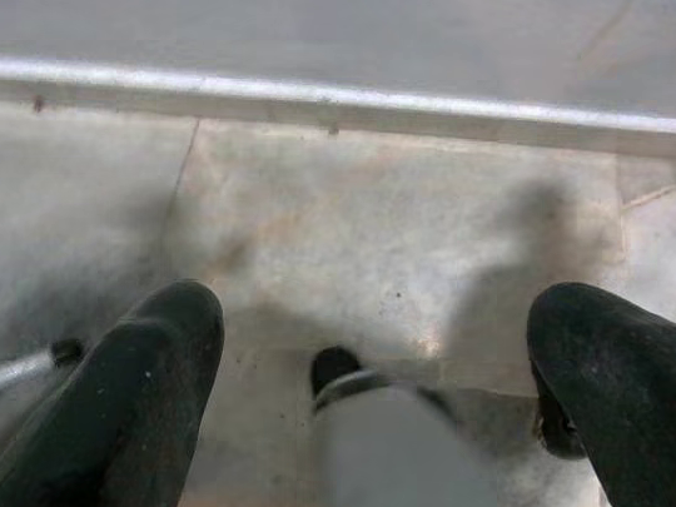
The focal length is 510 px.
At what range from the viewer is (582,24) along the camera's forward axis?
1.250 ft

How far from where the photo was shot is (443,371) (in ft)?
2.120

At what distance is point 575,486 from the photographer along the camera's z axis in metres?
0.607

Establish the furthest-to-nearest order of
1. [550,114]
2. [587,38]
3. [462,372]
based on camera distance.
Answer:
[462,372] > [550,114] > [587,38]

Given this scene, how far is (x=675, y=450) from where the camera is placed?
0.064m

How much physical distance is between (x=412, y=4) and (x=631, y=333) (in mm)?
361

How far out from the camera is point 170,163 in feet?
2.129

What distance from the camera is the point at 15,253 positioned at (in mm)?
632

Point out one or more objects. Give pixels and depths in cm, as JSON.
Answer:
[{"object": "floor", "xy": [349, 210], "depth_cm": 65.4}]

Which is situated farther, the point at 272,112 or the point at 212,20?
the point at 272,112

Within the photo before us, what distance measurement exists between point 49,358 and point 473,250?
0.542 m

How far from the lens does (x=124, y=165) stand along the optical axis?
25.39 inches

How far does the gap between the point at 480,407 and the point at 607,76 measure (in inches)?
15.86

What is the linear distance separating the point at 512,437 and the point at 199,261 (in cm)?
45.2

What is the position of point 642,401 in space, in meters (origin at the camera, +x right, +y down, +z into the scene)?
(0.043, 0.021, 0.070)

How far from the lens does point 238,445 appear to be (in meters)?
0.657

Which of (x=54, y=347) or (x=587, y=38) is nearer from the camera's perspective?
(x=587, y=38)

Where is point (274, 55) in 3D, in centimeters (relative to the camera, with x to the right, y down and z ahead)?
(-6.0, -18.6, 48.0)
